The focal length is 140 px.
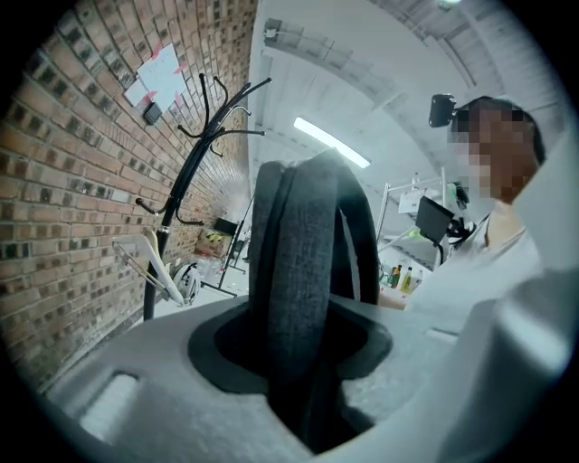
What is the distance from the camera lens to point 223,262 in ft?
7.225

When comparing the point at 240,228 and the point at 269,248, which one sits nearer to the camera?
the point at 269,248

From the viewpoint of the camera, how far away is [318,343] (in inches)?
2.93

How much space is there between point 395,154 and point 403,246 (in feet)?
4.937

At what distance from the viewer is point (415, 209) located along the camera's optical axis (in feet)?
2.914

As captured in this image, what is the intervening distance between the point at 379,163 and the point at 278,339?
279.1cm

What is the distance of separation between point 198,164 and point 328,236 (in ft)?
1.906

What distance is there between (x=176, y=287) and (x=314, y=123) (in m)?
2.516

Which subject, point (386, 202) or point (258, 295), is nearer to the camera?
point (258, 295)

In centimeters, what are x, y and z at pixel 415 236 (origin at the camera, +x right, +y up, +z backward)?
(100.2, -5.1, -86.0)

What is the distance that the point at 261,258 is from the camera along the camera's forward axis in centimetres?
8.1

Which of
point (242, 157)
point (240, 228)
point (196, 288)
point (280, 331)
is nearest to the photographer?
point (280, 331)

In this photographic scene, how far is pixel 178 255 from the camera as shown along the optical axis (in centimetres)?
132.4

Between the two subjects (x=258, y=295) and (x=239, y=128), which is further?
(x=239, y=128)

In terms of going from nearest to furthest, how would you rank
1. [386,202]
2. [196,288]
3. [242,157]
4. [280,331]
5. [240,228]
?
[280,331] → [386,202] → [196,288] → [240,228] → [242,157]

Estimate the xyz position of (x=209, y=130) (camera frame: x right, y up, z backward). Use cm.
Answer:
(-31.1, 38.6, -41.5)

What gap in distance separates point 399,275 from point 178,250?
2213 mm

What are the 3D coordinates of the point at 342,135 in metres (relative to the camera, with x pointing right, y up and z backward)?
(0.822, 1.487, -1.805)

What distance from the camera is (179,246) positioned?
4.227ft

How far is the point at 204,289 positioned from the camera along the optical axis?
1.708 m

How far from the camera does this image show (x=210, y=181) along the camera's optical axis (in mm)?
1471

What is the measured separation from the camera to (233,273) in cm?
276.2

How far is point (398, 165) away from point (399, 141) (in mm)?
523
